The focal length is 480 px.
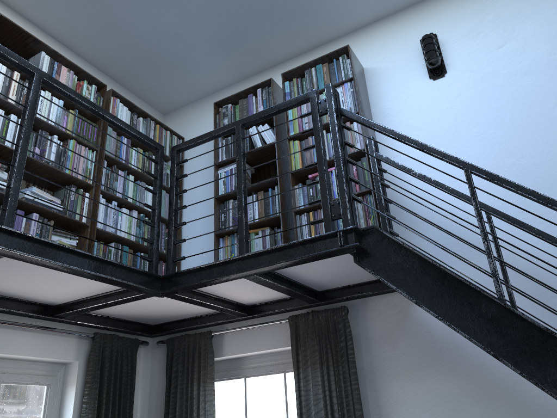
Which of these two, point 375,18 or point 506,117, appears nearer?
point 506,117

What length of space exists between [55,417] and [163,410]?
737 mm

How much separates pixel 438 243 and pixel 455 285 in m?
0.98

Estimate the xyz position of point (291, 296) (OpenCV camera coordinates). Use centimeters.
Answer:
(8, 64, 289)

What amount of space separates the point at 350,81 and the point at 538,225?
1493mm

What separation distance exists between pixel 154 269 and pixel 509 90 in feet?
7.88

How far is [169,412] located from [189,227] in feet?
4.58

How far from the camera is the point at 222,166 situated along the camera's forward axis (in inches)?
146

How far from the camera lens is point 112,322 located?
3.39m

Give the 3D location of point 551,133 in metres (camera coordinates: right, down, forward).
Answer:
(1.58, -0.33, 2.79)

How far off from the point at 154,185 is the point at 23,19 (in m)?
1.77

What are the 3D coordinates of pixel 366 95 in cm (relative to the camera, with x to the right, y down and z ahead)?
(64, -68, 349)

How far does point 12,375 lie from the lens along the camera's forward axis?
112 inches

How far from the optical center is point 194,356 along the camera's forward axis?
338 centimetres

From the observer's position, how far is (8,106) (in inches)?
114

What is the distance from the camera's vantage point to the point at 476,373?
8.35 ft

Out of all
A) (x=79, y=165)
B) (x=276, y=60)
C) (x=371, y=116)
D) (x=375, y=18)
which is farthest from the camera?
(x=276, y=60)

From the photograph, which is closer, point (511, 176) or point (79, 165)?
point (511, 176)

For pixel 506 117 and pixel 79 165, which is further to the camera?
pixel 79 165

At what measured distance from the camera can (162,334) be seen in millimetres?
3638

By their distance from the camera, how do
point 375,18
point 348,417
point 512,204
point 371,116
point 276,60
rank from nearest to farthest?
1. point 512,204
2. point 348,417
3. point 371,116
4. point 375,18
5. point 276,60

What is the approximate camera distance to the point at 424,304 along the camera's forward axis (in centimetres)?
198

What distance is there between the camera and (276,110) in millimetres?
2679
